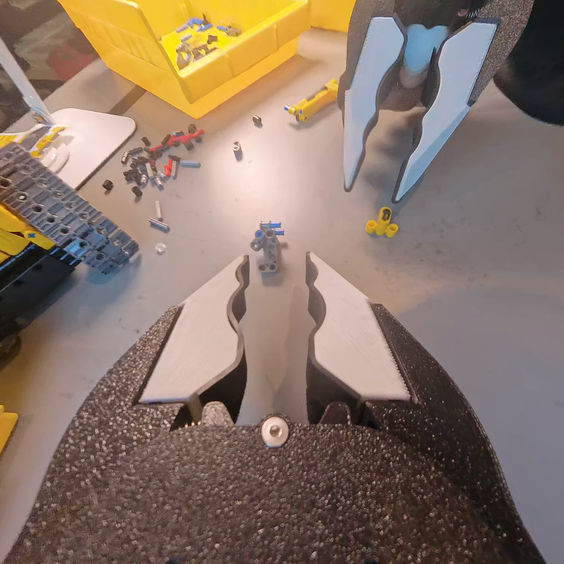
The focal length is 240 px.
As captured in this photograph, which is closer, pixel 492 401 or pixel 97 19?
pixel 492 401

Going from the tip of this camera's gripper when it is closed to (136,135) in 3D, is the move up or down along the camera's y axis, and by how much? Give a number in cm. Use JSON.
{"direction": "up", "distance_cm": 17.3}

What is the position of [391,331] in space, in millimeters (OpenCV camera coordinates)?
(39, 17, 84)

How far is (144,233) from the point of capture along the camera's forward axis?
0.227 meters

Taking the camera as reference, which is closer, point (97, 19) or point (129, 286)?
point (129, 286)

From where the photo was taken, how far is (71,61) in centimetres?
161.5

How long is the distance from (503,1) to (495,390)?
0.718ft

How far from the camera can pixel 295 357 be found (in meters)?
0.161

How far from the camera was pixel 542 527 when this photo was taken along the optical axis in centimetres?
11.2

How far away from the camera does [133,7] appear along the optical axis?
0.206 meters

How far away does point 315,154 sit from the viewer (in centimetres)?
24.6

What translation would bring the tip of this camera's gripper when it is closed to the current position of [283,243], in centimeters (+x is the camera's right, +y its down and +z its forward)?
(0.1, -1.9, 5.0)

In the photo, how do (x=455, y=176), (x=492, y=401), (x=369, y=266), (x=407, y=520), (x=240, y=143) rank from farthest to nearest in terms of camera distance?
1. (x=240, y=143)
2. (x=455, y=176)
3. (x=369, y=266)
4. (x=492, y=401)
5. (x=407, y=520)

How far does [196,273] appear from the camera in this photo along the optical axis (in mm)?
200

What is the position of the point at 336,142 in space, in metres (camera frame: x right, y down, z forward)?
(0.058, -0.148, 0.250)

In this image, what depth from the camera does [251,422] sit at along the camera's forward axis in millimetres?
147

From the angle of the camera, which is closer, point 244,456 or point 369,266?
point 244,456

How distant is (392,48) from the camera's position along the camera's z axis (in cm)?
15.0

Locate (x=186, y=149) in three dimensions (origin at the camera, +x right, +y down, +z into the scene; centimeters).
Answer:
(-11.3, -15.6, 27.8)

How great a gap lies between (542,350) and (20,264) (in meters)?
0.360

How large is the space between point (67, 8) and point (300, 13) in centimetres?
32.5

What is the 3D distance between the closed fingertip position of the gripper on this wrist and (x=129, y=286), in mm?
141

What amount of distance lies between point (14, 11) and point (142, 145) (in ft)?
5.751

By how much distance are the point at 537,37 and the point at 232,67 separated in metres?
0.297

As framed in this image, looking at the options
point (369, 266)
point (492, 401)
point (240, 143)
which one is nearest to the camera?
point (492, 401)

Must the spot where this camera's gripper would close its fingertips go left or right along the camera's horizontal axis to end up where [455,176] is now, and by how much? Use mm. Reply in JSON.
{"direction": "right", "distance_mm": 155}

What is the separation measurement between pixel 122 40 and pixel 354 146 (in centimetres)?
31.8
